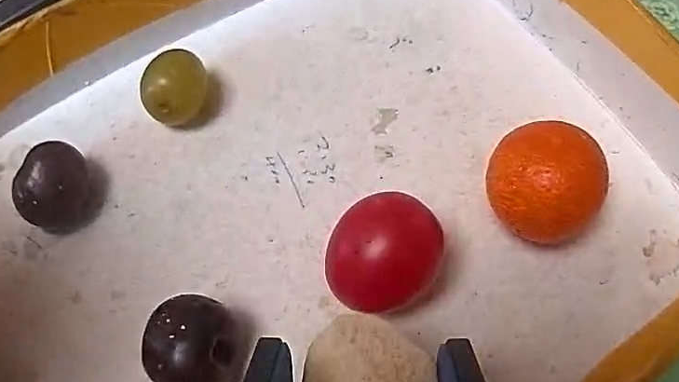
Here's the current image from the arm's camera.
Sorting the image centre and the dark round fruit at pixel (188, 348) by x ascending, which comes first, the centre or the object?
the object
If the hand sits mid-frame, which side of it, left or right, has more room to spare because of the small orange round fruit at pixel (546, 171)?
left
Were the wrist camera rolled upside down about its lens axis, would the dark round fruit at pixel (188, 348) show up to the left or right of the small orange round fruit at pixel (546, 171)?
right
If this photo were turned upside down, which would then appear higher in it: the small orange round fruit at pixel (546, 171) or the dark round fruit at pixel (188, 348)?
the dark round fruit
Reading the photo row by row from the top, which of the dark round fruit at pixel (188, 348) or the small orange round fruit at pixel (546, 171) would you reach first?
the small orange round fruit
